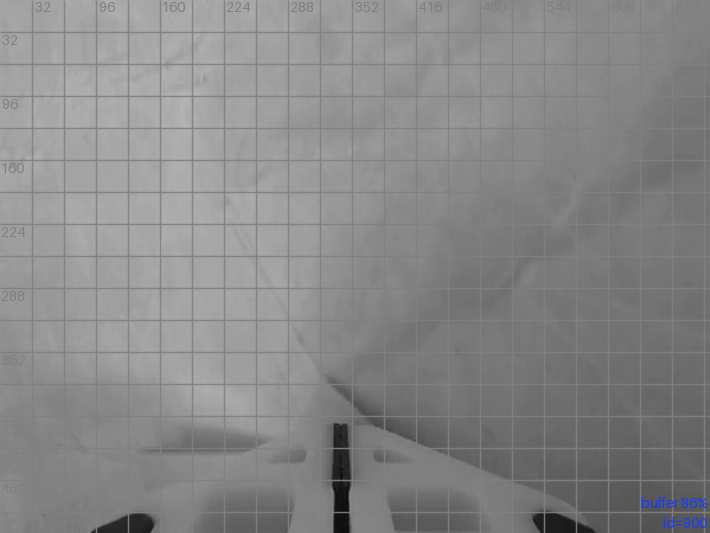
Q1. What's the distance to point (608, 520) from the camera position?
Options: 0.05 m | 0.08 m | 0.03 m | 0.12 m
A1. 0.08 m

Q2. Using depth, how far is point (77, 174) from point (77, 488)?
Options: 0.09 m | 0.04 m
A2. 0.09 m

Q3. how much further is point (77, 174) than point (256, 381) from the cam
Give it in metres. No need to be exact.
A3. 0.02 m.

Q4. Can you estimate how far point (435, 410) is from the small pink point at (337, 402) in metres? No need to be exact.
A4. 0.02 m.

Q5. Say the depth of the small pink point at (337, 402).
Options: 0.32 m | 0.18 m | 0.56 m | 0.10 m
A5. 0.10 m

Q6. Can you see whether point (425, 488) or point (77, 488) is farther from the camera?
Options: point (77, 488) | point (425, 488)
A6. point (77, 488)

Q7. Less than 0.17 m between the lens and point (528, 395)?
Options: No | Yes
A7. Yes

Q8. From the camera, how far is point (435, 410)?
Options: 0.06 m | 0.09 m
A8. 0.09 m

